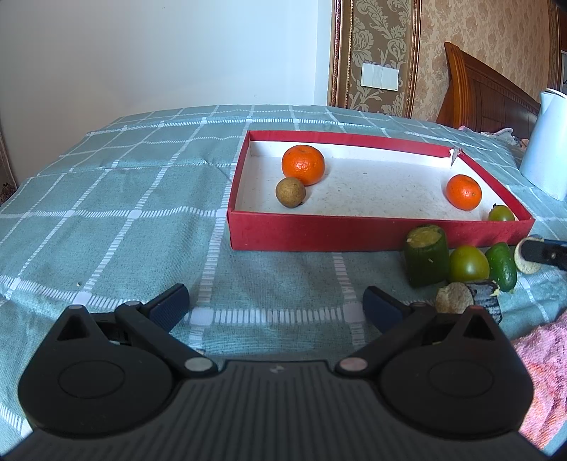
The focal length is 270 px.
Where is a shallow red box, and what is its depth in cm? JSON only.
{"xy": [381, 188], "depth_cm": 27.5}
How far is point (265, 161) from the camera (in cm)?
31.6
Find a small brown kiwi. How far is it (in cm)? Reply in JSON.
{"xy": [290, 191], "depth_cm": 22.1}
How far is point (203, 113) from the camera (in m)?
0.550
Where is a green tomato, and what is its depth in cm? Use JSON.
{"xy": [467, 261], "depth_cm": 14.4}
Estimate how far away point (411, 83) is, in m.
0.861
